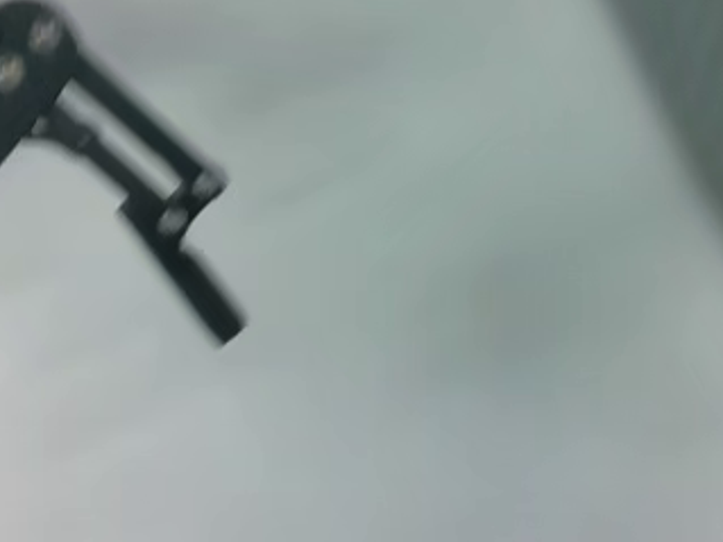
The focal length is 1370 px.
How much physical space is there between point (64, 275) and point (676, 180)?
0.170m

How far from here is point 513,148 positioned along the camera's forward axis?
1.254 feet

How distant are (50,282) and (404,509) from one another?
0.382ft

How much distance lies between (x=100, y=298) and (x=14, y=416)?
0.038 meters

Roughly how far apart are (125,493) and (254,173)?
0.095m

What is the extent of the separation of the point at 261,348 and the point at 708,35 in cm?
14.1

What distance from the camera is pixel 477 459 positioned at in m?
0.353

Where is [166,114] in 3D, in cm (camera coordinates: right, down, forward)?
(-5.6, -4.5, 39.6)

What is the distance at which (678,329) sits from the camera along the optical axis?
360 millimetres

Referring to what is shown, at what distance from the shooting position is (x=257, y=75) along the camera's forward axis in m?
0.398

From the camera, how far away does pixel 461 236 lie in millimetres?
375

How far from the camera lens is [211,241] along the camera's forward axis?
38.1cm

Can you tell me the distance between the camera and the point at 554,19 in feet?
1.298

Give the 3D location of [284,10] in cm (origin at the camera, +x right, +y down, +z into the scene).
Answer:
(-2.3, -7.7, 40.4)

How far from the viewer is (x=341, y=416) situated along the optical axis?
360 millimetres

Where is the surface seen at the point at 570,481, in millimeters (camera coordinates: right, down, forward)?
(53, 53, 348)

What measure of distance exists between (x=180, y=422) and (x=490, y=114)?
0.121 m

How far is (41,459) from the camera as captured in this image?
1.194ft
